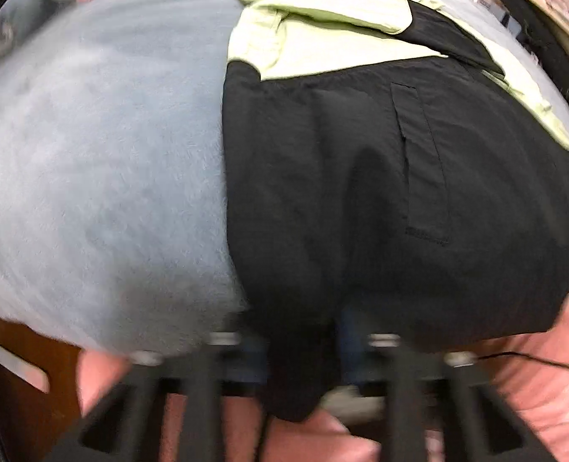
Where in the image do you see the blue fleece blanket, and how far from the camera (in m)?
(90, 176), 0.125 m

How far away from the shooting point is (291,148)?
0.404ft

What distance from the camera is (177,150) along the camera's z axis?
136 mm

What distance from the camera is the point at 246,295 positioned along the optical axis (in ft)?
0.356

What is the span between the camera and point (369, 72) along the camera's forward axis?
0.158 metres

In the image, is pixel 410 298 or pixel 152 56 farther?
pixel 152 56

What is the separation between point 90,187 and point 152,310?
0.279 ft

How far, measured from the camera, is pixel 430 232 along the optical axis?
0.109m

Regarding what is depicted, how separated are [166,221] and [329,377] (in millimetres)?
109

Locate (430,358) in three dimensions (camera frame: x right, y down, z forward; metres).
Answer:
(0.046, 0.041, 0.066)

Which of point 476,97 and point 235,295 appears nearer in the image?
point 235,295

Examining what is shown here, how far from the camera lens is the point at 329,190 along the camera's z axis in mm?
117

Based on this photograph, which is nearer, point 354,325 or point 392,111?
point 354,325

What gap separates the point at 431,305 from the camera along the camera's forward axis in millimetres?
107

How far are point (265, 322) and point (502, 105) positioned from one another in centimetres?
26.1

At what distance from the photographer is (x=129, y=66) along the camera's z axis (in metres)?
0.164

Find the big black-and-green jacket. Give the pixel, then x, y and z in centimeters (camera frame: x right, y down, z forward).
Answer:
(342, 160), at (2.8, -3.4, 12.0)

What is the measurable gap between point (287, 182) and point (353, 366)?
8.2 cm

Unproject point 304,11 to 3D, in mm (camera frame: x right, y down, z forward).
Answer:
(16, -214, 186)
